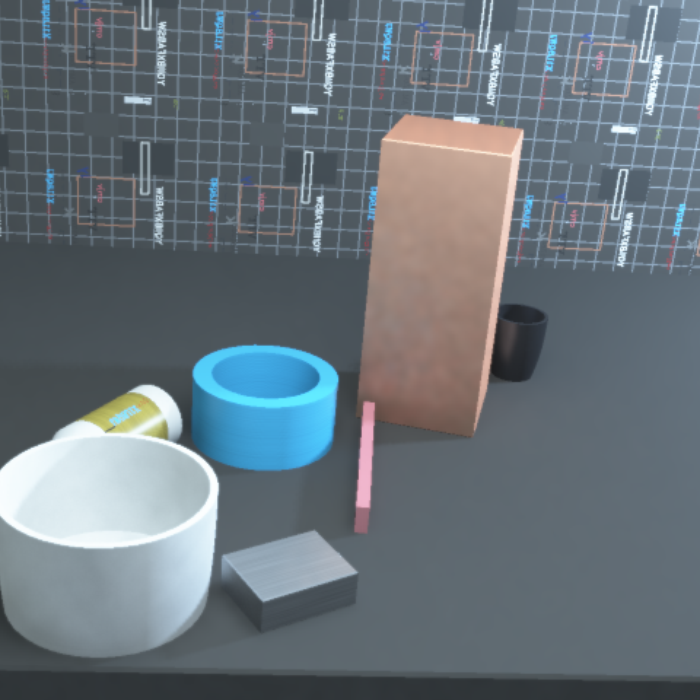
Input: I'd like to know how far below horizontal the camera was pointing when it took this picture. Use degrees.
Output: 24
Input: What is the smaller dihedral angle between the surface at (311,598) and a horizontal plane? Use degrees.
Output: 90
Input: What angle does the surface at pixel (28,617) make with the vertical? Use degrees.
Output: 4
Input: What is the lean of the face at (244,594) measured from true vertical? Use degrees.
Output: 1
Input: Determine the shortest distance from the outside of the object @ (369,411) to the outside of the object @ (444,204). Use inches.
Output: 0.3
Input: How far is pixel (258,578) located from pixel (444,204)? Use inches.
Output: 11.7
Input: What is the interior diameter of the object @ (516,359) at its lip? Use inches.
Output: 1.6
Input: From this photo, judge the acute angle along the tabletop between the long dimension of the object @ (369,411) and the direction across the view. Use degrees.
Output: 88
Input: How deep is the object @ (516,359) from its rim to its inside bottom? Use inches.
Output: 1.9
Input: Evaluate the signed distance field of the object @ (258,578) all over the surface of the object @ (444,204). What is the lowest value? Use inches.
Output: 7.6
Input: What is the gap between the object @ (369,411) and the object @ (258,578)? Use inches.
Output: 1.7
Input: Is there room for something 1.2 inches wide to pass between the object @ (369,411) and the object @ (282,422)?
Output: no
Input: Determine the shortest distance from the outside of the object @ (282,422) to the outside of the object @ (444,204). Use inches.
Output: 1.1
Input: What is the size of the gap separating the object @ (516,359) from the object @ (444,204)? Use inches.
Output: 0.9
